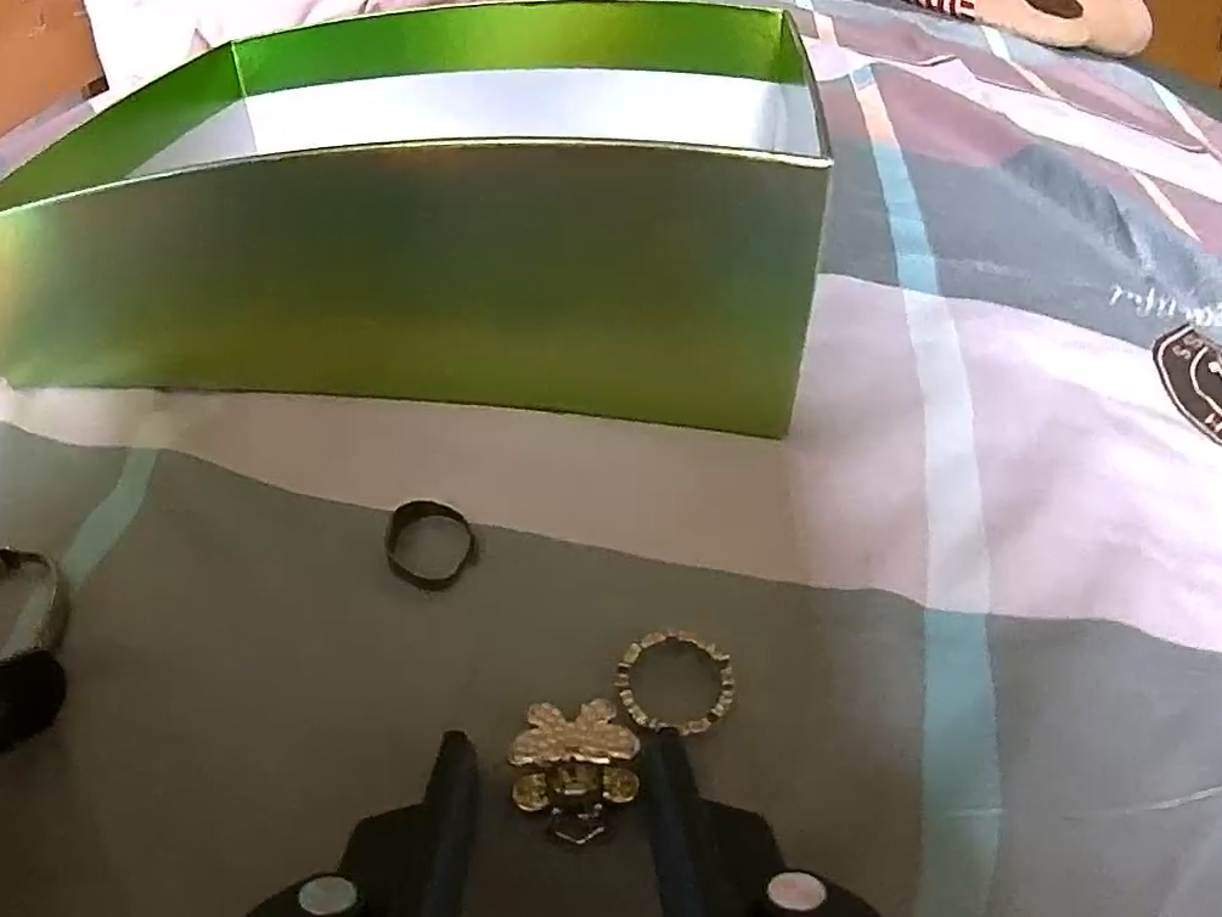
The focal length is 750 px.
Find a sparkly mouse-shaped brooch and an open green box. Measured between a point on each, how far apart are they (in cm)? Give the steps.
Sparkly mouse-shaped brooch: pixel (572, 764), depth: about 12.3 cm
Open green box: pixel (407, 283), depth: about 16.2 cm
Offset across the image: about 10.5 cm
Depth offset = 16.2 - 12.3 = 3.9 cm
Straight-line distance = sqrt(offset across the image^2 + depth offset^2) = sqrt(10.5^2 + 3.9^2) = 11.2 cm
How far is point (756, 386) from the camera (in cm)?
16.5
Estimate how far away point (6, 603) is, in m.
0.157
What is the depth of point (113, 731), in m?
0.135
